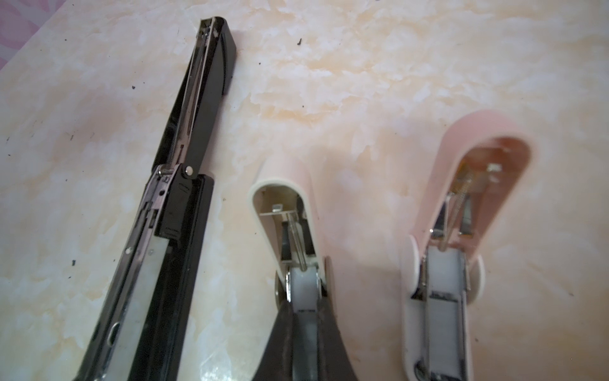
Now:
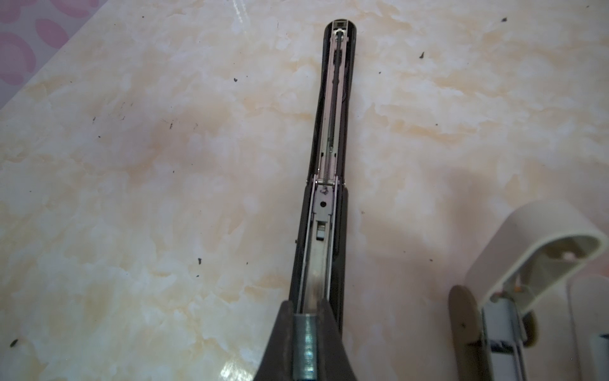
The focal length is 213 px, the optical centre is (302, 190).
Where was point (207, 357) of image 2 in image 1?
[64, 356]
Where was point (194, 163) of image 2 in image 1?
[85, 170]
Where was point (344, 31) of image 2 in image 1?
[211, 28]
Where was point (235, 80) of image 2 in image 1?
[133, 88]
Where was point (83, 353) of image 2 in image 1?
out of view
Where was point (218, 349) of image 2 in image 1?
[74, 347]
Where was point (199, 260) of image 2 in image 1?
[73, 262]
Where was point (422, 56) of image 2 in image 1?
[299, 43]
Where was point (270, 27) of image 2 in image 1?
[172, 34]
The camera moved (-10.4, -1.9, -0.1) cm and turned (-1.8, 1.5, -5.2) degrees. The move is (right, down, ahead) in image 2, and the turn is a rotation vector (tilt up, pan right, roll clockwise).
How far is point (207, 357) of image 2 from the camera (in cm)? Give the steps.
In image 1: (64, 356)
Lens distortion: small, but non-square pixels can throw off triangulation
Depth by eye ≈ 13.6 cm
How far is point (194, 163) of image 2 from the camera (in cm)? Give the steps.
In image 1: (85, 170)
Lens distortion: small
With the camera's turn undone = (85, 170) rotated by (1.8, -1.5, 5.2) degrees = (75, 142)
Parallax in x = 75 - 194 = -119 px
Pixels from centre = 75 - 302 = -227 px
Depth = (focal length × move right - pixels from centre × move ahead) / parallax = (213 × (-10.4) - (-227) × (-0.1)) / (-119) = (-2215.2 - 22.7) / (-119) = -2237.9 / (-119) = 18.8 cm
